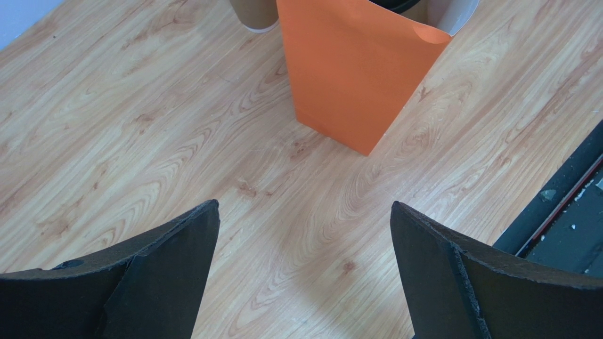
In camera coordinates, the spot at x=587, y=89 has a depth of 0.434 meters.
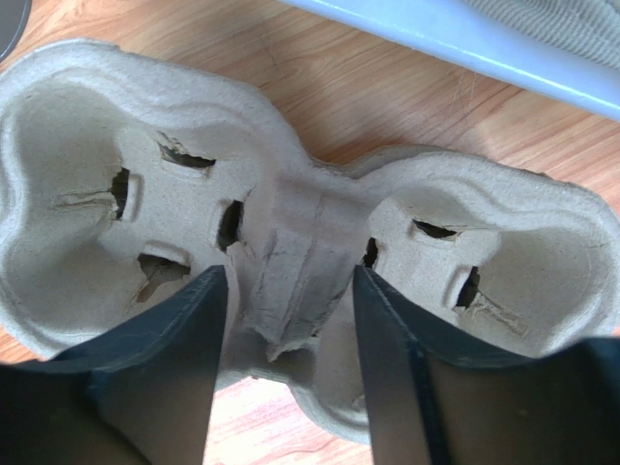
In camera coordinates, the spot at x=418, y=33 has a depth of 0.096 meters.
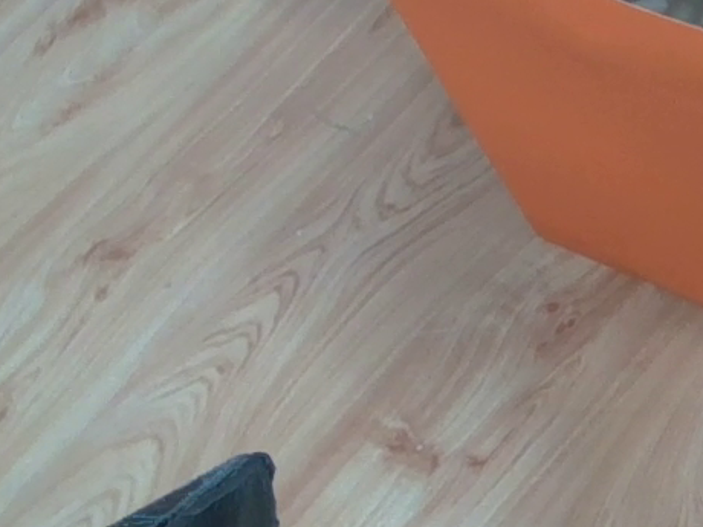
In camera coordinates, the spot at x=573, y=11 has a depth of 0.229 meters.
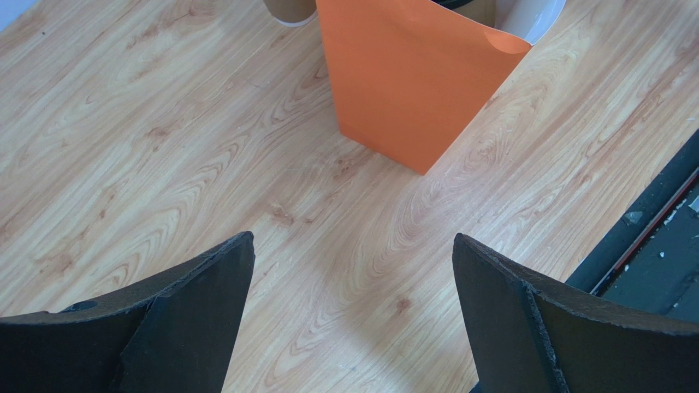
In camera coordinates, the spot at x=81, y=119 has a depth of 0.427 meters.
